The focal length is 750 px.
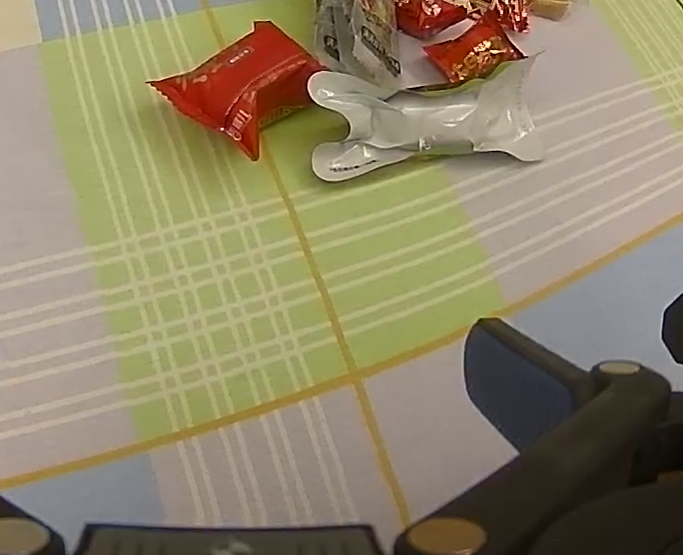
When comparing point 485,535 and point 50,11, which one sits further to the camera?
point 50,11

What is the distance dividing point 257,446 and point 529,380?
156mm

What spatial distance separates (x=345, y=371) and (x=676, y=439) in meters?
0.19

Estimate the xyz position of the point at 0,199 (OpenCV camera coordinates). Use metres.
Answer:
(-0.128, -0.027, 0.260)

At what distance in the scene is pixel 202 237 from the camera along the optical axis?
0.908 feet

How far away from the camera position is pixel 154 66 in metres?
0.30

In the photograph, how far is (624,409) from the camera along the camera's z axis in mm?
88

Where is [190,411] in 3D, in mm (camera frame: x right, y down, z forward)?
(-51, 47, 252)

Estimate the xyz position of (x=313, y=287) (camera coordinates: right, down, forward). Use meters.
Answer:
(-0.011, 0.004, 0.281)

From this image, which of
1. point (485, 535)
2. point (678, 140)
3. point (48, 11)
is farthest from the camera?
point (678, 140)

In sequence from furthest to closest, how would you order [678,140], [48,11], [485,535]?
[678,140]
[48,11]
[485,535]

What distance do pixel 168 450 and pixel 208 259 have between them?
73mm

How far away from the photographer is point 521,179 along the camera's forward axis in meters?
0.33

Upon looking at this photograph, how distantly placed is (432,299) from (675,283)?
12.5 cm

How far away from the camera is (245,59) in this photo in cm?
27.5

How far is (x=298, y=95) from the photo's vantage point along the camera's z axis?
0.29m

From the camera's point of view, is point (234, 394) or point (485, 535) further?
point (234, 394)

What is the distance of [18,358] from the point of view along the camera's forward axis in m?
0.24

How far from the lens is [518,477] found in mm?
76

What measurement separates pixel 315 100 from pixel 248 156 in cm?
3.6

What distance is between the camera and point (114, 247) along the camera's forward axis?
0.27 metres

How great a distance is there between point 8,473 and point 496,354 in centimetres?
17.6

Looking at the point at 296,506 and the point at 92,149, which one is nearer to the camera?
the point at 296,506
